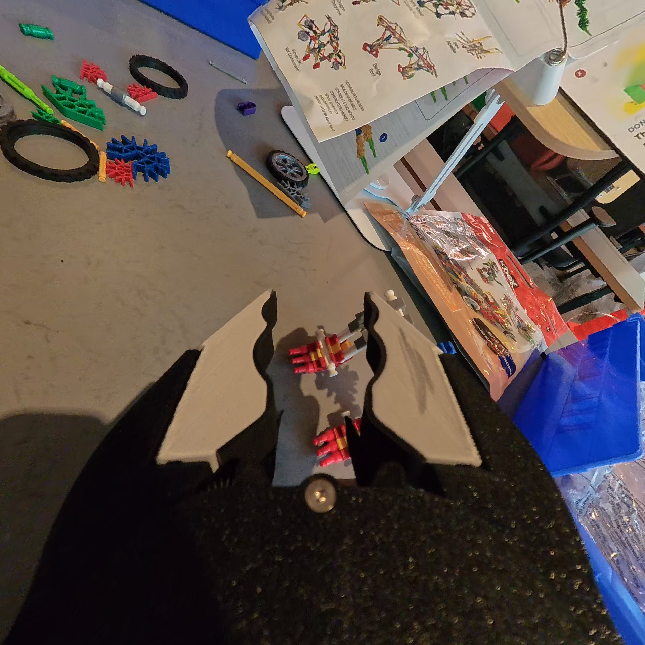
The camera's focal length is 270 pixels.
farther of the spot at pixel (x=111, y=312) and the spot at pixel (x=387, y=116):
The spot at pixel (x=387, y=116)
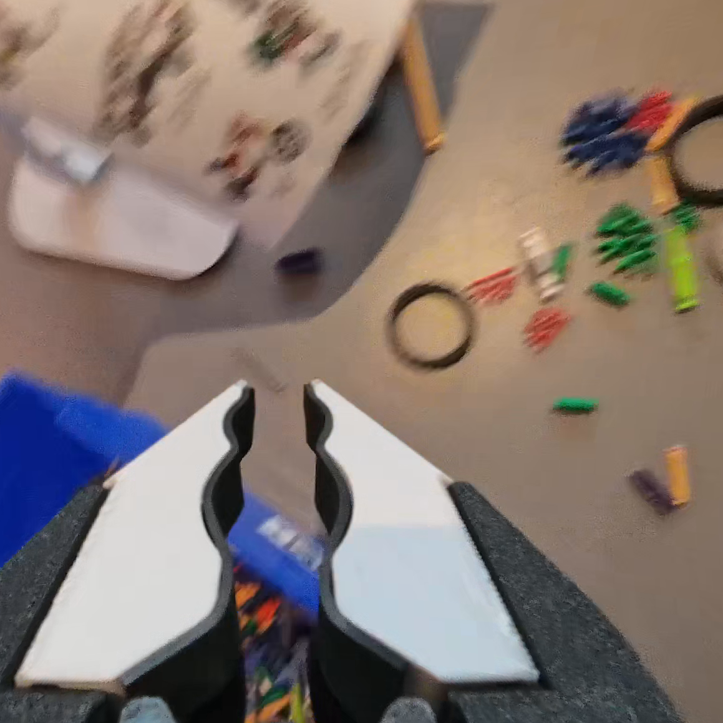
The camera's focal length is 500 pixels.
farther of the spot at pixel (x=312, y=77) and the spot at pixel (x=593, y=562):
The spot at pixel (x=593, y=562)
